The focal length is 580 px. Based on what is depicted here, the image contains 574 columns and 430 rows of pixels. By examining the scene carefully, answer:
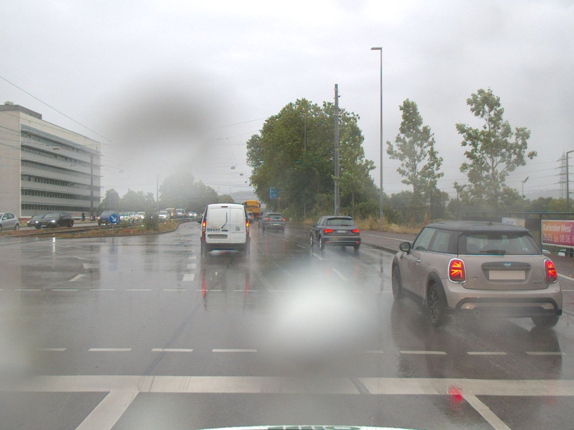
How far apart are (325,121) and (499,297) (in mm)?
62173

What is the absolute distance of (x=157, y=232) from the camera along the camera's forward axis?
3713cm

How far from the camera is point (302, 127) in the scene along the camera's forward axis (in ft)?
222

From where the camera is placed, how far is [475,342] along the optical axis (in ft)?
23.5

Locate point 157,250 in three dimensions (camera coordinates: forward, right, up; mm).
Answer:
(34942, -7828, -2024)

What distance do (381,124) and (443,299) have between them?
33450 millimetres

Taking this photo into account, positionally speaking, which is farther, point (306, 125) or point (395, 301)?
point (306, 125)

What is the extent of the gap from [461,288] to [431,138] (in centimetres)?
3027

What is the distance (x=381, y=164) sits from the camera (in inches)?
1587

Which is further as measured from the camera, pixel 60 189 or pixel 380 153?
pixel 380 153

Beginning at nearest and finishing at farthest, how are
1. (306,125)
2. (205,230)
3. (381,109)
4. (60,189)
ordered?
(205,230) < (60,189) < (381,109) < (306,125)

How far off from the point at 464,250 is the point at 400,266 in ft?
9.42

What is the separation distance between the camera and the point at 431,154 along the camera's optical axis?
3759 cm

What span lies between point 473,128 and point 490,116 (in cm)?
90

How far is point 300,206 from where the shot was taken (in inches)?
2739

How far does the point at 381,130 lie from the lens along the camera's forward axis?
40266 mm

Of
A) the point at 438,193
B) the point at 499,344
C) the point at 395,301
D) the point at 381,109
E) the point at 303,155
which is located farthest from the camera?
the point at 303,155

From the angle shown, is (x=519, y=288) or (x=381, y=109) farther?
(x=381, y=109)

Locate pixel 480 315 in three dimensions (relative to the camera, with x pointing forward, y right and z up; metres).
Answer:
(7.27, 2.42, -1.19)

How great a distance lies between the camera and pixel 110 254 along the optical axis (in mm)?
34203

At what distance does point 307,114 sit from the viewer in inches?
2833

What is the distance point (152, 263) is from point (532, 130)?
2447 cm

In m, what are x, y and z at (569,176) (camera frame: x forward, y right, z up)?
(28.23, 13.73, 1.77)
